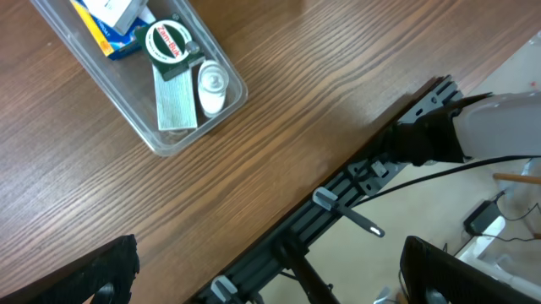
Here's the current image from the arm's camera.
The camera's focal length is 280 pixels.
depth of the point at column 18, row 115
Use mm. 367 millimeters
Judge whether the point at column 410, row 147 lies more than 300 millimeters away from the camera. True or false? true
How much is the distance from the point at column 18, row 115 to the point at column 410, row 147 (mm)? 537 millimeters
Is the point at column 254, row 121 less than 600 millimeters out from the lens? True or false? true
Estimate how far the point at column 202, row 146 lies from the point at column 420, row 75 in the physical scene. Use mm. 386 millimeters
